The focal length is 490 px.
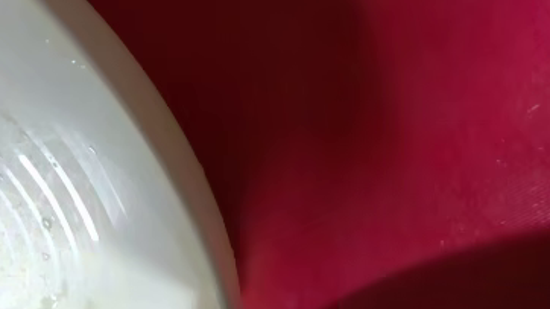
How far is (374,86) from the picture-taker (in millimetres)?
77

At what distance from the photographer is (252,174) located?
0.09m

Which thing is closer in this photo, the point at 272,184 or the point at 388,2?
the point at 388,2

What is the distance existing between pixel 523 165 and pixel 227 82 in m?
0.05

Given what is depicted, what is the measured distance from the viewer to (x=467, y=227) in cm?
8.2

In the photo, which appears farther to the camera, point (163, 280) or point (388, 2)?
point (163, 280)

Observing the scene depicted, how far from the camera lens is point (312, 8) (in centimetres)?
7.5

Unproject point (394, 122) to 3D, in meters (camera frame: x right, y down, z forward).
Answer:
(0.018, -0.005, 0.079)

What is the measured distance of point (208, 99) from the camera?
0.09m

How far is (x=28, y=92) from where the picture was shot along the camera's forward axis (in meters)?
0.10

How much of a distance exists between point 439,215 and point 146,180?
2.14 inches

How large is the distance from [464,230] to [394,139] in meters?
0.02

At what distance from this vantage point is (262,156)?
0.09m

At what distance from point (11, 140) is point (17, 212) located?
0.068ft

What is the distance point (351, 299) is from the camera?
9.6 cm

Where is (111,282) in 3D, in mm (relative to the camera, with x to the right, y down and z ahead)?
(-39, 31, 115)

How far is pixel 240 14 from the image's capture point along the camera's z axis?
0.08 meters

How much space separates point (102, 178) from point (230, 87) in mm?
36

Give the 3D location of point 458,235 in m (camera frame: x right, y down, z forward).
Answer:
(0.030, 0.013, 0.083)

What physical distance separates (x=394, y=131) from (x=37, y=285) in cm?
10.1

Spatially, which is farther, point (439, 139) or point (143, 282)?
point (143, 282)
